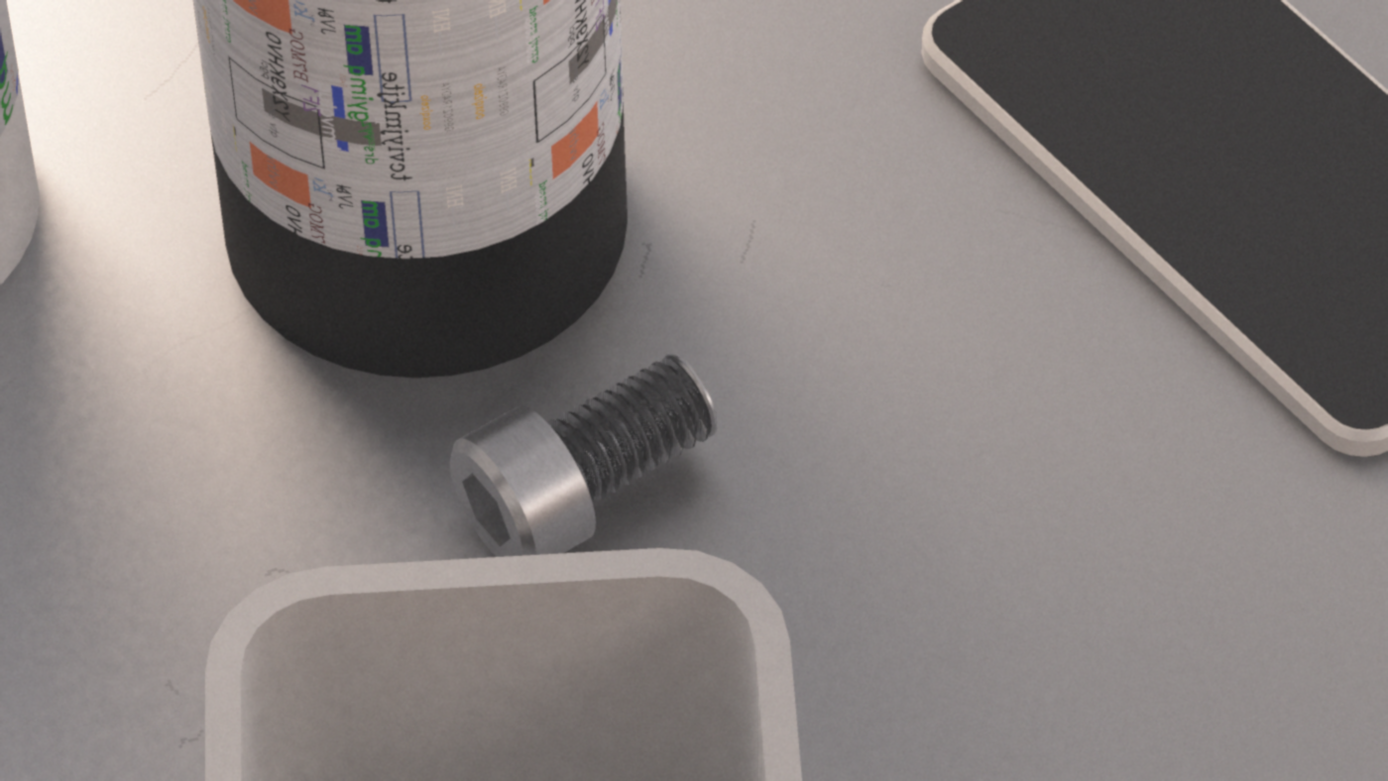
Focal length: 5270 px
i need the depth for the bolt seen at (575,458)
Use millimetres. Answer: 1078 millimeters
i need the depth for point (1211,543)
Use millimetres. Answer: 1091 millimeters
i need the depth for point (1287,416)
Use millimetres. Answer: 1112 millimeters
i need the depth for point (1313,196)
Use millimetres. Answer: 1139 millimeters
i need the depth for point (439,108)
Use millimetres. Answer: 1055 millimeters
